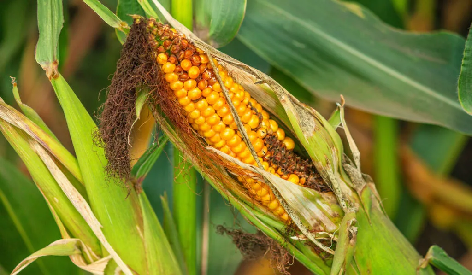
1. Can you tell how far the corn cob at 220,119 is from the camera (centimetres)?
30.3
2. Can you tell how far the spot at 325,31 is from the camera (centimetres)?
42.5
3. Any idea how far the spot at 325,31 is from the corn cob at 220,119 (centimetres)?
17.5
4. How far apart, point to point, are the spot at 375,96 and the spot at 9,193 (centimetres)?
34.6
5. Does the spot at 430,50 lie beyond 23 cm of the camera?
Yes.
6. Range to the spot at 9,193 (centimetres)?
41.1
